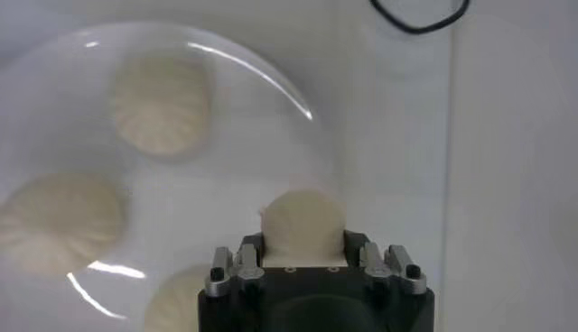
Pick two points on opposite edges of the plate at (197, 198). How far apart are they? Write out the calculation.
Physical size ≈ 22.1 cm
Edge pixels: (168, 24), (168, 276)
Size in the image = 276 - 24 = 252 px
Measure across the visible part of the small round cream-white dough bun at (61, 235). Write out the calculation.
Physical size ≈ 8.1 cm
Edge pixels: (61, 174), (61, 274)
Size in the image = 274 - 174 = 100 px
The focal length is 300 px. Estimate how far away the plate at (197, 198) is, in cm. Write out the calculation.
Distance = focal length * physical size / size in the image = 300 * 22.1 / 252 = 26.3 cm
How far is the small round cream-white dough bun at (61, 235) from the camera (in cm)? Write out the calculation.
Distance = focal length * physical size / size in the image = 300 * 8.1 / 100 = 24.3 cm
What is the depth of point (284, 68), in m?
0.30
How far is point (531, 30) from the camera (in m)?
0.39
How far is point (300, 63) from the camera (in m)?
0.30
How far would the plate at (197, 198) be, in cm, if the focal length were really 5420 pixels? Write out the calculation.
Distance = focal length * physical size / size in the image = 5420 * 22.1 / 252 = 475.3 cm
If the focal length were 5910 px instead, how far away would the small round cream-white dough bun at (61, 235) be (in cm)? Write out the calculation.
Distance = focal length * physical size / size in the image = 5910 * 8.1 / 100 = 478.7 cm
